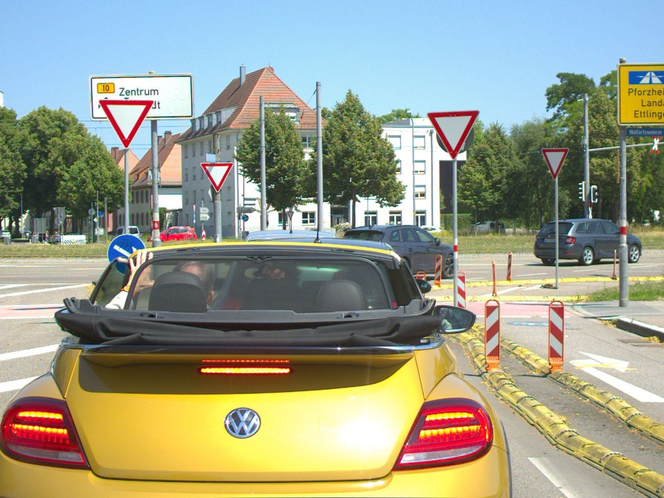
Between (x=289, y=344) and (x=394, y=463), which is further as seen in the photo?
(x=289, y=344)

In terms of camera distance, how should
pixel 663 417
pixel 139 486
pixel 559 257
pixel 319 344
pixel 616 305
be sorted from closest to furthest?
pixel 139 486
pixel 319 344
pixel 663 417
pixel 616 305
pixel 559 257

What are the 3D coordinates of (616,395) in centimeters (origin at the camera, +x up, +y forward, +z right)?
(-133, 1300, 260)

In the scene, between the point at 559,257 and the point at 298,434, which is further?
the point at 559,257

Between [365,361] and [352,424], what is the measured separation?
29 cm

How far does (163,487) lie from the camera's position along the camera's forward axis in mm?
4327

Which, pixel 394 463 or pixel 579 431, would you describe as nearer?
pixel 394 463

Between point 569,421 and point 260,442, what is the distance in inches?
251

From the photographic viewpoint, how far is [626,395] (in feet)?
42.9

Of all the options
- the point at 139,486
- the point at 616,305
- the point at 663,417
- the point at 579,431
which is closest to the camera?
the point at 139,486

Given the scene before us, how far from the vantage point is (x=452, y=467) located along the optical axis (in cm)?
460

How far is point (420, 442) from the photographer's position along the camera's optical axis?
4591 millimetres

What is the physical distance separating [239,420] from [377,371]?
0.47 m

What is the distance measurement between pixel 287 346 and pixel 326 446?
1.69ft

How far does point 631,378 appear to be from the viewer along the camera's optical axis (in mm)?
14546

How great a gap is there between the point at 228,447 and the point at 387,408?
1.73ft

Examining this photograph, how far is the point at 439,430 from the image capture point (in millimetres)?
4657

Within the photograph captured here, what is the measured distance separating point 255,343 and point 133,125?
55.5 ft

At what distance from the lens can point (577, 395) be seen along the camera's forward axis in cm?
1295

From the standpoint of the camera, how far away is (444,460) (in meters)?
4.56

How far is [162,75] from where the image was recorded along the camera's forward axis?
2544 cm

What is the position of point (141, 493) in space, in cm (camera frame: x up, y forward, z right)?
(-74, 434, -58)

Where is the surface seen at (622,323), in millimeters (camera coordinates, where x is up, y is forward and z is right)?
(-1156, 22130, 4519)
